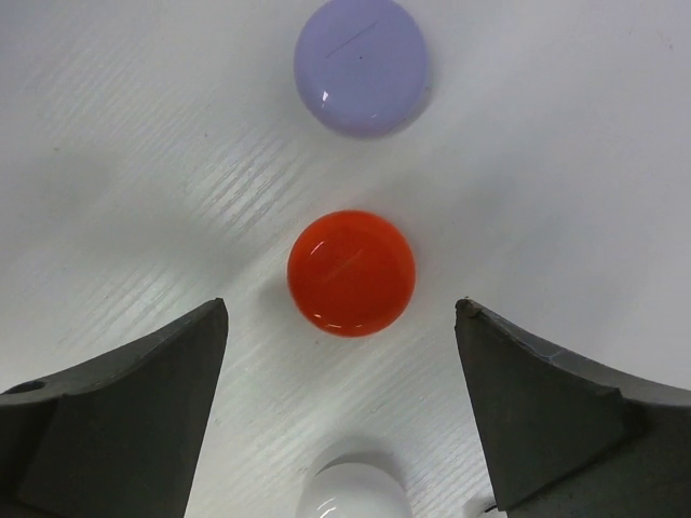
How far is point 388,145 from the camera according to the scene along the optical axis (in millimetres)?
168

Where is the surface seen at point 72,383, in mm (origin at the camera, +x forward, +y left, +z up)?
(76, 49, -22)

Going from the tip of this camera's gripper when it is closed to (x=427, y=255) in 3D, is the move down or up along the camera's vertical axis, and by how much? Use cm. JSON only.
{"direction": "up", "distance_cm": 1.9}

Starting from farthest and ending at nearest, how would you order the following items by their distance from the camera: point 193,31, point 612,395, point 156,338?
point 193,31
point 156,338
point 612,395

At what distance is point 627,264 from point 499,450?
11.0 centimetres

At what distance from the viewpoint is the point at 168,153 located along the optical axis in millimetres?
170

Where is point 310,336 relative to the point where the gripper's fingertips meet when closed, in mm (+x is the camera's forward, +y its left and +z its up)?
(28, 13, -15)

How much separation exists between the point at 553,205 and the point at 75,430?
0.171m

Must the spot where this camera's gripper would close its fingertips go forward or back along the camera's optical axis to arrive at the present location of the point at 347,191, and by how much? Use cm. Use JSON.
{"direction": "forward", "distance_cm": 2.1}

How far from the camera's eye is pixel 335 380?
179mm

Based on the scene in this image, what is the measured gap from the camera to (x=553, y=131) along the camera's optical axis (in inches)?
6.54

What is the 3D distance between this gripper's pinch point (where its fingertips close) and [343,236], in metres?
0.027

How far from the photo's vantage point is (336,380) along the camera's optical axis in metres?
0.179

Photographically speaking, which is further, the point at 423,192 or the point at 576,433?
the point at 423,192

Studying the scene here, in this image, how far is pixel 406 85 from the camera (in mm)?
147

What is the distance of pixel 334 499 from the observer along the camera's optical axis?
0.167 m

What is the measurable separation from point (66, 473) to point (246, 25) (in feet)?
0.526

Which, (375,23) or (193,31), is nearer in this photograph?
(375,23)

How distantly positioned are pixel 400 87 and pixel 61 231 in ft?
0.490

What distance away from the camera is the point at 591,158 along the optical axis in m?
0.167

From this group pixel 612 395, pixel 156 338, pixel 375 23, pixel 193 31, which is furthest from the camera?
pixel 193 31

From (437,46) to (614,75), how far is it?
0.230ft

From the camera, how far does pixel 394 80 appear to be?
14.6 centimetres

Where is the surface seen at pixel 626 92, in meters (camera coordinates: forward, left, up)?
(0.164, -0.110, 0.066)

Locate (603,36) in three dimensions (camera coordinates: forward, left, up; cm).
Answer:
(16.2, -10.0, 8.7)

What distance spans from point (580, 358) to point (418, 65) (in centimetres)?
10.9

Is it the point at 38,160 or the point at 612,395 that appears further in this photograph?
the point at 38,160
